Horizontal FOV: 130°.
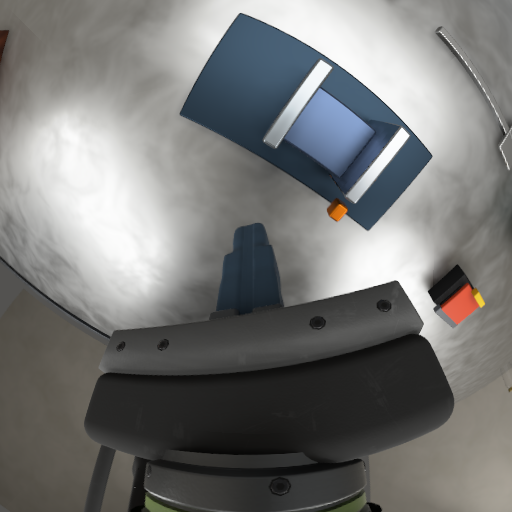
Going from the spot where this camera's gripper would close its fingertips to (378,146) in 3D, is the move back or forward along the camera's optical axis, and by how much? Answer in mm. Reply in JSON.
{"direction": "back", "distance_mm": 41}

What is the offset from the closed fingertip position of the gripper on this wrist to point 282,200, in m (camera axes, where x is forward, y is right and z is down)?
(0.048, 0.027, -0.038)

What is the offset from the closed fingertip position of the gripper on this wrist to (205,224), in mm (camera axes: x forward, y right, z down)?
(71, -49, -19)

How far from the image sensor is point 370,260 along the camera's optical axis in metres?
0.233

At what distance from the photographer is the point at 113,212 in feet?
0.733

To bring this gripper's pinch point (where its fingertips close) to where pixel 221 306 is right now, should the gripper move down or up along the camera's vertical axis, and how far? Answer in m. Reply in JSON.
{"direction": "down", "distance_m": 0.034}

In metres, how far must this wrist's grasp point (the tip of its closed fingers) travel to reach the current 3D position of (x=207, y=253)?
0.107

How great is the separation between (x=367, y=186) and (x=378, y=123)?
53 millimetres

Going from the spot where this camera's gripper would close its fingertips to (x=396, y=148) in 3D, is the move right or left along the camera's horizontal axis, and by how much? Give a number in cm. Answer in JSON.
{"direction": "right", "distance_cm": 8.5}

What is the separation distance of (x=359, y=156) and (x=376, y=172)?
2.3 cm

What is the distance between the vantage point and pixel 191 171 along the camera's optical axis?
19.2cm

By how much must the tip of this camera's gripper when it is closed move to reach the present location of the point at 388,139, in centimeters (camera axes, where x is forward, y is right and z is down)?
(-4.9, 8.1, -5.6)

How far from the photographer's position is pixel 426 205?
0.606 feet

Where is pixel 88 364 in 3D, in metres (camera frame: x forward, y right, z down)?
(2.105, -2.146, 1.390)

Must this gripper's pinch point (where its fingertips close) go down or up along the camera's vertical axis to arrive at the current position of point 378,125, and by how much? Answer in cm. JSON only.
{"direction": "up", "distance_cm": 7.7}

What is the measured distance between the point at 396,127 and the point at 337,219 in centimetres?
8.0

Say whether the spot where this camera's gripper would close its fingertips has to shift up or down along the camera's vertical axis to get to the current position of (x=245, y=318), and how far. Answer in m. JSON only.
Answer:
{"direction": "down", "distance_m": 0.033}

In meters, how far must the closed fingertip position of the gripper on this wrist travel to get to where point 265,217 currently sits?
0.066

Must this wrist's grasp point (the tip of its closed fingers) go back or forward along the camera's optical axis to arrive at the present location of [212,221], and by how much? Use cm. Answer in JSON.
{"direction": "forward", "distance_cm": 6.8}

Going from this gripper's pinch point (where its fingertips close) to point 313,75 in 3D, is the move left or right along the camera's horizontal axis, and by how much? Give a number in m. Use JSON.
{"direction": "right", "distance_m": 0.032}
